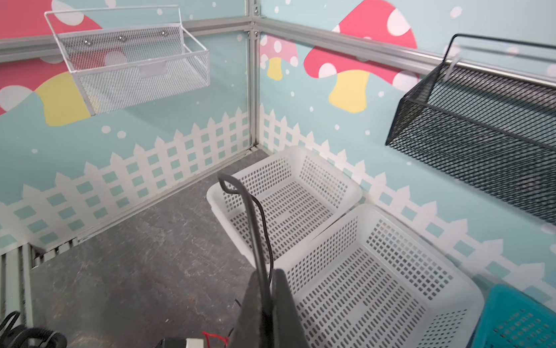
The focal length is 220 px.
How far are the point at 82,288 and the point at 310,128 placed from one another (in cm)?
69.1

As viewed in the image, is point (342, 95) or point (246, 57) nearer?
point (342, 95)

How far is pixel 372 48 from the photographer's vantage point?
464 mm

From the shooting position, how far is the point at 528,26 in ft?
1.104

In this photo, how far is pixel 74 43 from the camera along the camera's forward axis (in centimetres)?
41.1

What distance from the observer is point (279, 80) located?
0.726 meters

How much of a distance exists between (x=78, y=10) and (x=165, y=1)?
18.4cm

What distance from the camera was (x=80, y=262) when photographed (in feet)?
1.738

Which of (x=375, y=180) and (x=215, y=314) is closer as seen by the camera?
(x=215, y=314)

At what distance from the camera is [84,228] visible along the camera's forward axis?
0.630 m

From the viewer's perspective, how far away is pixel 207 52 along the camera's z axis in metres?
0.471

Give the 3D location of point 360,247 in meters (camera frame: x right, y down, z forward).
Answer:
(0.218, 0.177, 0.611)

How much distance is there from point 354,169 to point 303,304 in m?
0.359

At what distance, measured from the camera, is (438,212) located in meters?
0.543

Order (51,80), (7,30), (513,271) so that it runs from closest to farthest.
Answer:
1. (7,30)
2. (51,80)
3. (513,271)

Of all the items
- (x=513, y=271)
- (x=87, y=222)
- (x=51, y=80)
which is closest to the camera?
(x=51, y=80)

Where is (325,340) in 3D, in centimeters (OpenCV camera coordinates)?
(9.2, 30.2, 46.0)

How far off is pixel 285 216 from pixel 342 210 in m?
0.169

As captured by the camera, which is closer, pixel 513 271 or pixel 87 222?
pixel 513 271

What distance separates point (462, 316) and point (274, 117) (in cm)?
67.8

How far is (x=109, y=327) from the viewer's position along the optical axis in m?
0.447

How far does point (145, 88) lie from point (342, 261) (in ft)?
1.900

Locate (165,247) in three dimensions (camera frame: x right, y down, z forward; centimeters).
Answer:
(-28.9, 17.3, 57.2)
